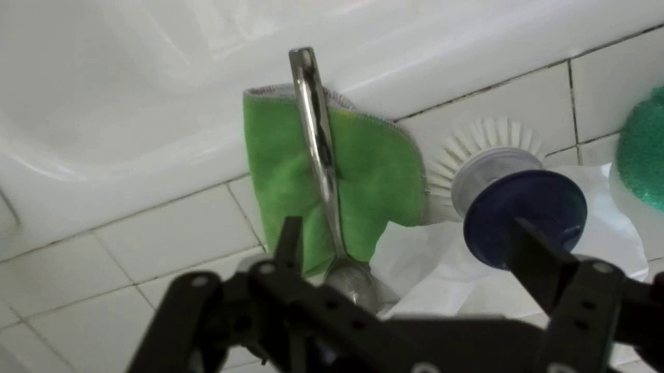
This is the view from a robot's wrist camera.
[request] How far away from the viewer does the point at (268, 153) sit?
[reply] 229 millimetres
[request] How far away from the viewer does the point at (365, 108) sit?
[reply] 229 millimetres
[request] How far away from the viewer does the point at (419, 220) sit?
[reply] 247 millimetres
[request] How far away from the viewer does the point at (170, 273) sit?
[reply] 289 millimetres
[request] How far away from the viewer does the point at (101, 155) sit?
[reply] 260 millimetres
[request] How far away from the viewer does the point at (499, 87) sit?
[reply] 223 millimetres
